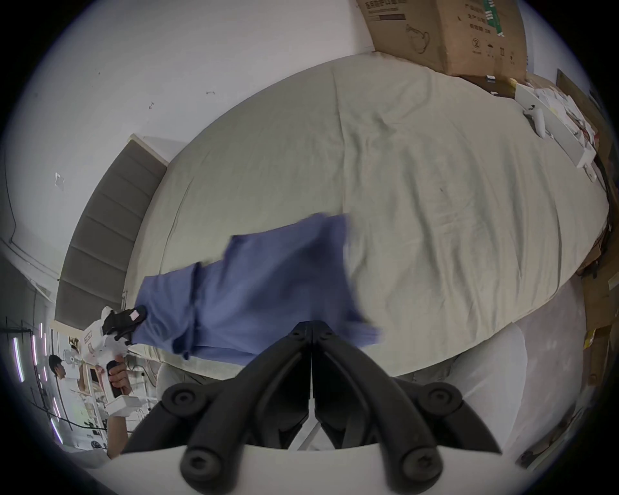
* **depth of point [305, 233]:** 23 cm
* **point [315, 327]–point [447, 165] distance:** 27 cm
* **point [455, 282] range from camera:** 15 cm
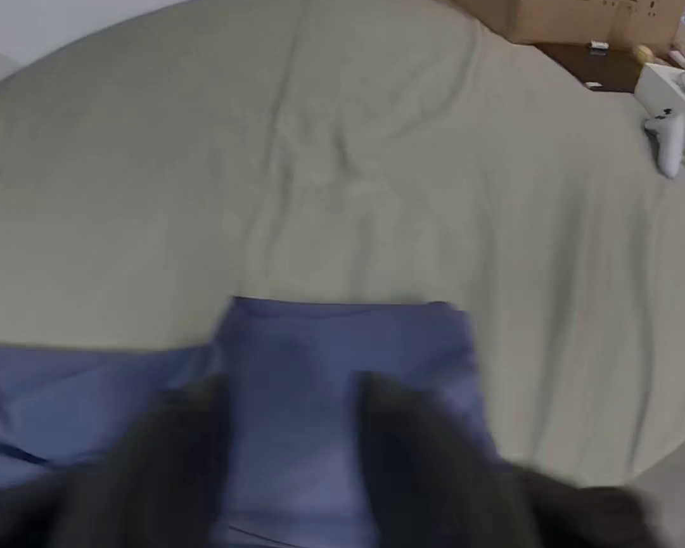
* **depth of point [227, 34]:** 55 cm
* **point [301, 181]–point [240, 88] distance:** 21 cm
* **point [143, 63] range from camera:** 52 cm
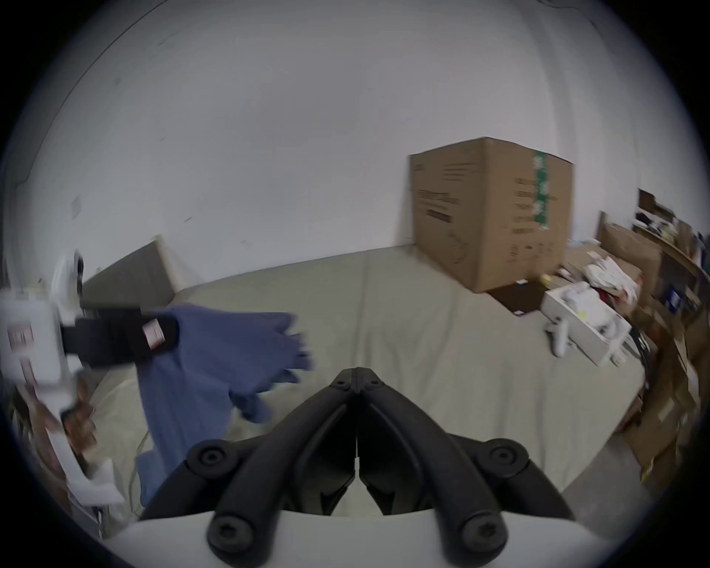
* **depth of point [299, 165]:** 89 cm
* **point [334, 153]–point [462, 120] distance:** 74 cm
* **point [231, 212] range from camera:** 93 cm
